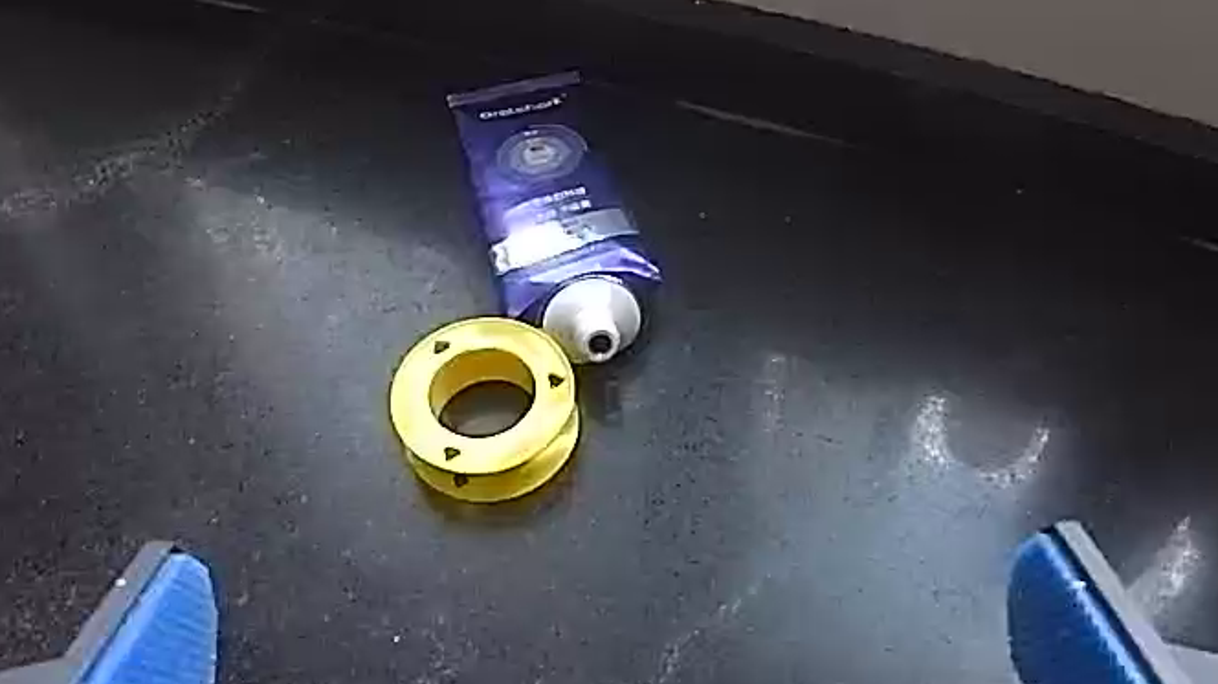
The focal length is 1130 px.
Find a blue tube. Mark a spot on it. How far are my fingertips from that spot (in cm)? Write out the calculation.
Where the fingertips would meet: pixel (628, 562), depth ≈ 12.9 cm
Blue tube: pixel (565, 248), depth ≈ 38.1 cm
Forward = object depth − fingertip depth = 38.1 − 12.9 = 25.2 cm
Right of the fingertips ≈ -1.9 cm
Down from the fingertips ≈ -3.8 cm
Distance = √(forward² + right² + down²) = √(25.2² + (-1.9)² + (-3.8)²) = 25.6 cm
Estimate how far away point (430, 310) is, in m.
0.38
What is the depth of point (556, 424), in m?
0.33
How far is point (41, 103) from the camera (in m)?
0.47
